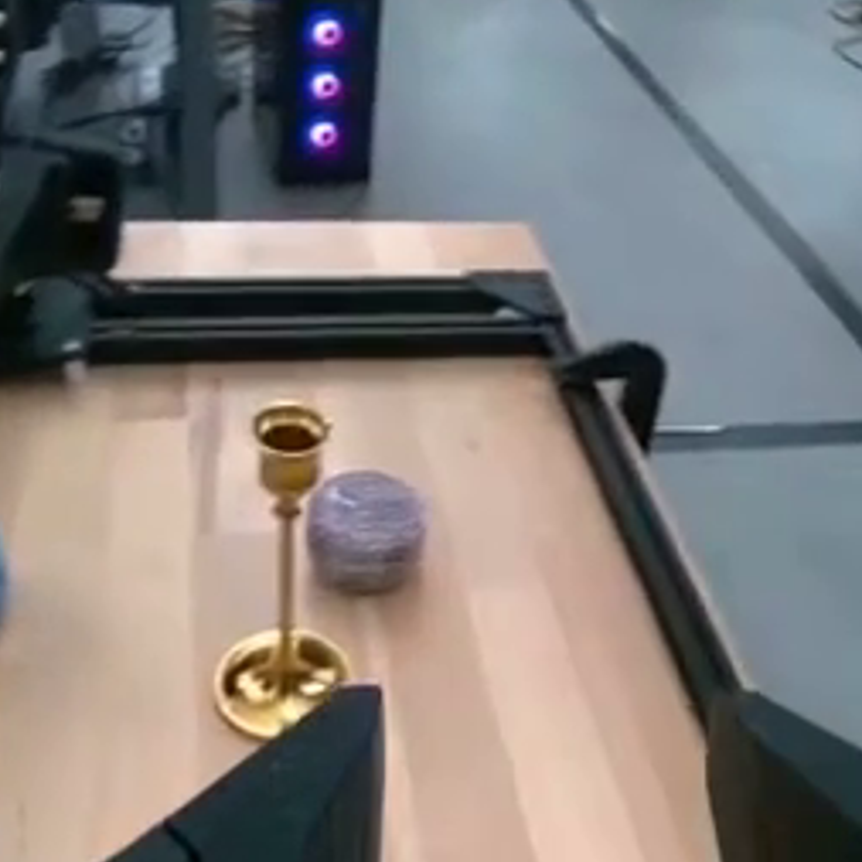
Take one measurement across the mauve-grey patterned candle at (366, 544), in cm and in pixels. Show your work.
Actual span ≈ 6.4 cm
Endpoints: (366, 471), (366, 591)
Span in the image = 591 - 471 = 120 px
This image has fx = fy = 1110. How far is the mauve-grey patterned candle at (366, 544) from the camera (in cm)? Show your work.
Depth = focal length · actual span / span in the image = 1110 · 6.4 / 120 = 59.2 cm
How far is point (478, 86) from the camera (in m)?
3.333
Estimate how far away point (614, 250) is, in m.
2.678
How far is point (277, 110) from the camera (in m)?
2.650
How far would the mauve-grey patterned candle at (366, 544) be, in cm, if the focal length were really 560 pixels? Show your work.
Depth = focal length · actual span / span in the image = 560 · 6.4 / 120 = 29.9 cm
